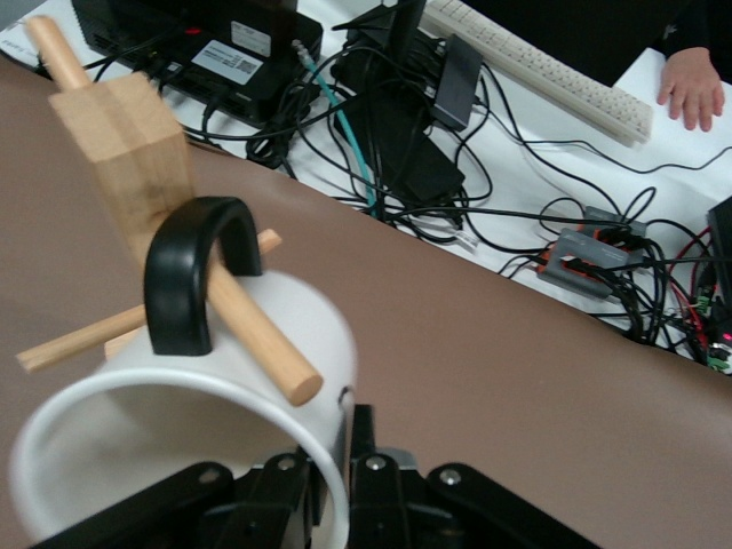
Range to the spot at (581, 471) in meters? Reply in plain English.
I'd say 0.459 m.
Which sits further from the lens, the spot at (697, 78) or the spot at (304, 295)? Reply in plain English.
I'd go with the spot at (697, 78).
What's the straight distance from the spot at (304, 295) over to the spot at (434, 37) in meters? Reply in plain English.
approx 0.702 m
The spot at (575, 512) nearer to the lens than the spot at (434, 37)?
Yes.
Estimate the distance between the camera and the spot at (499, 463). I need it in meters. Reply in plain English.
Close to 0.443 m.
